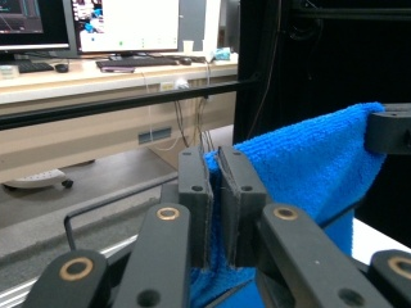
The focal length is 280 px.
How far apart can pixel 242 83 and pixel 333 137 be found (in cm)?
124.8

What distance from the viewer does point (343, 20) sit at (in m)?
1.248

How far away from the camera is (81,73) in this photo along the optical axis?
1260 mm

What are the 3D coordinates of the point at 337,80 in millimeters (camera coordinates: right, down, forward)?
(615, -348, 1368)

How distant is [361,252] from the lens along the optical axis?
1.760 feet

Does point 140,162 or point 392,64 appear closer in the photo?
point 392,64

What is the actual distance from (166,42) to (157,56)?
0.129m

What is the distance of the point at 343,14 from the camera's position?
117.5 cm

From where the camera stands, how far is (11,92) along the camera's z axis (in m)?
1.000

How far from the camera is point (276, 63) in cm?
140.3

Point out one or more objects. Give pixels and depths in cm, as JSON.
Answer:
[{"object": "wooden desk", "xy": [36, 82], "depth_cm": 108.3}, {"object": "black horizontal bar", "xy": [67, 112], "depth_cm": 88.5}]

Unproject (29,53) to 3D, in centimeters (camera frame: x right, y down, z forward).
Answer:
(-95.5, -55.1, 142.9)

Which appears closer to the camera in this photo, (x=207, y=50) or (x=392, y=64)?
(x=392, y=64)

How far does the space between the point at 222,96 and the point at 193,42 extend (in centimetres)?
55.0

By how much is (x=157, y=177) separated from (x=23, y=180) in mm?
800

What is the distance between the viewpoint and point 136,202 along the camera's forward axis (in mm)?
1607

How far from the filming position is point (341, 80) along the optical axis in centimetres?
135.3

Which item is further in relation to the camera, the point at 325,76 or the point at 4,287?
the point at 325,76
